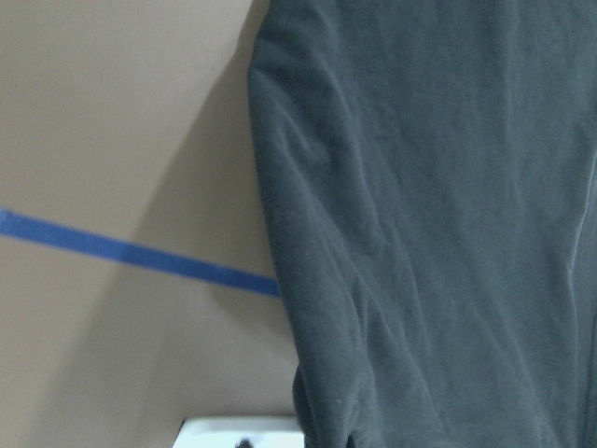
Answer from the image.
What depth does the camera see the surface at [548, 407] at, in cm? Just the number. 33.7
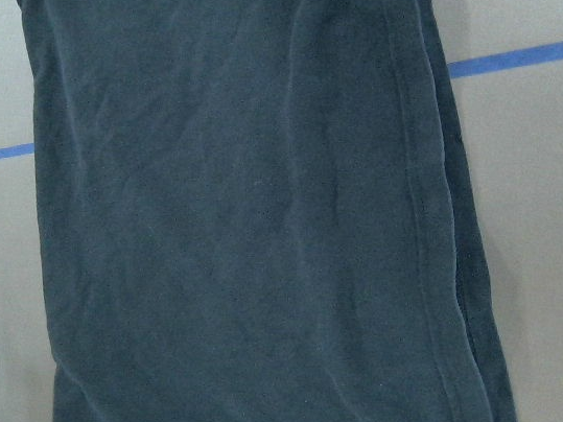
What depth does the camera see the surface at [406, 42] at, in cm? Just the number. 30.0
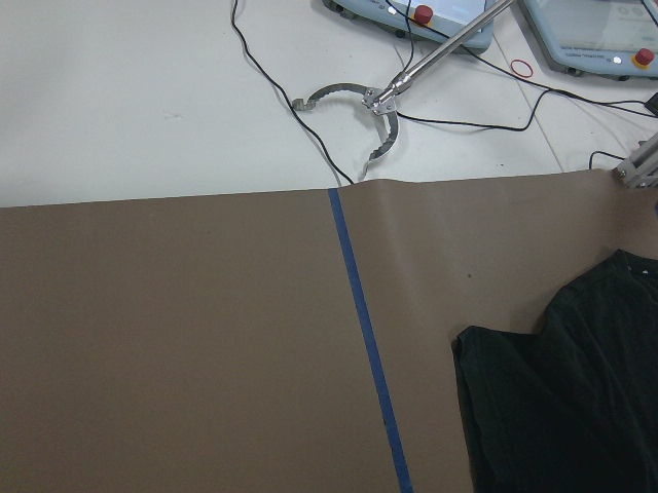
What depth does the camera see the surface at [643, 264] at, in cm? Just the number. 52.9
